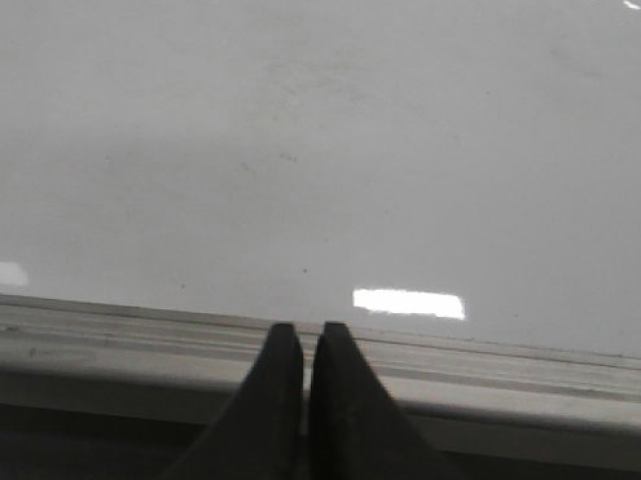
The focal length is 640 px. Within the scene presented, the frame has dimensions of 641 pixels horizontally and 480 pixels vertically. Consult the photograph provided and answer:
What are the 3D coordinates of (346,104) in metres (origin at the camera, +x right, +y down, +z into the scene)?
(0.008, -0.040, 0.187)

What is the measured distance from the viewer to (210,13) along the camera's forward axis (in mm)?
189

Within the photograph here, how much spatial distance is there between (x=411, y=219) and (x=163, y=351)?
0.260 feet

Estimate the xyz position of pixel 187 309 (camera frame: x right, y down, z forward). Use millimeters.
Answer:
(-38, 20, 183)

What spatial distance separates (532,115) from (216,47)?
0.097 metres

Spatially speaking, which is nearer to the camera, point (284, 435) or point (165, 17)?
point (284, 435)

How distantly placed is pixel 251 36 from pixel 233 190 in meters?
0.048

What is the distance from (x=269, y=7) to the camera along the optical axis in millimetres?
191

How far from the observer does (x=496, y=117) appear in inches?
7.43

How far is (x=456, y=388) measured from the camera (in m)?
0.182

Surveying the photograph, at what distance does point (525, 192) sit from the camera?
186mm

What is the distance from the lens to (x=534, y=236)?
185mm

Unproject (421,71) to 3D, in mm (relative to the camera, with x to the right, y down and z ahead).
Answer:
(31, -51, 192)

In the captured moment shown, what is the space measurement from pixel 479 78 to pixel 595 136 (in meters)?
0.038

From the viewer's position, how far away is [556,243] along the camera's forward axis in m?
0.185

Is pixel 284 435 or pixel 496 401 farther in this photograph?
pixel 496 401

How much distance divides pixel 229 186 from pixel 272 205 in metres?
0.013

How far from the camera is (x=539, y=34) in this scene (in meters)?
0.198

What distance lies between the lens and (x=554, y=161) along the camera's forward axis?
18.7cm

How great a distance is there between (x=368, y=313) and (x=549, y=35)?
10.4cm

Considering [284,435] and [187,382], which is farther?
[187,382]
